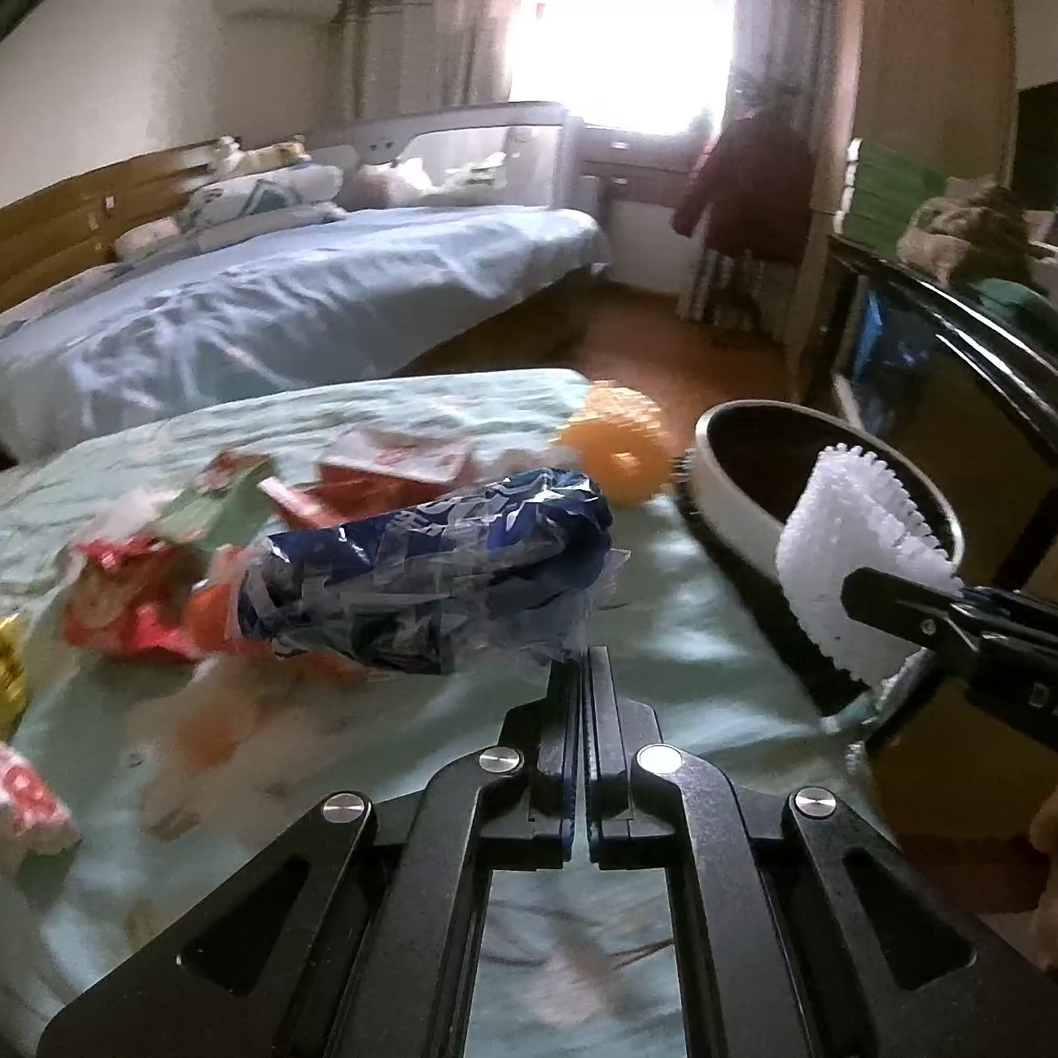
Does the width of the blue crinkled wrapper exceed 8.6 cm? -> Nope.
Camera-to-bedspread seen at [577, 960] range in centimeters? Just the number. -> 12.1
